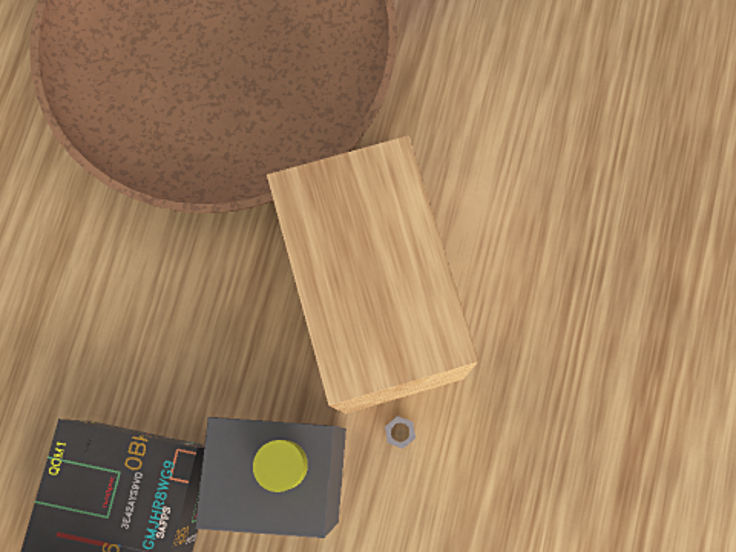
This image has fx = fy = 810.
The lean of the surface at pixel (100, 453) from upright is 90°.
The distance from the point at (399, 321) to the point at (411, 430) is 0.105 meters.
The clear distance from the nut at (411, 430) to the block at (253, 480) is 0.022 meters.
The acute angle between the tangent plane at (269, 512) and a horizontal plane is 0°.
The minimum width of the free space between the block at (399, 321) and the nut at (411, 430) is 0.010 meters.
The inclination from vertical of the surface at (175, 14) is 90°.
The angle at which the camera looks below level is 78°.
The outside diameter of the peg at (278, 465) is 0.023 meters.
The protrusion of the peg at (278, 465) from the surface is 0.017 meters.
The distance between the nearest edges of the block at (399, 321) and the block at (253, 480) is 0.008 meters.
